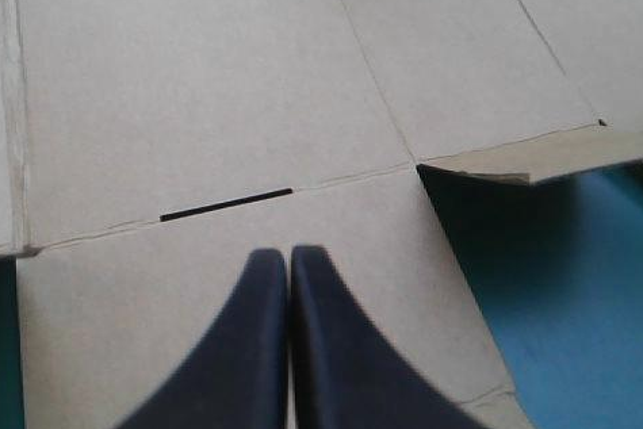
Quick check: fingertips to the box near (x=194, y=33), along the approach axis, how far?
About 26.0 centimetres
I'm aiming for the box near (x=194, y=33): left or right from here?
Left
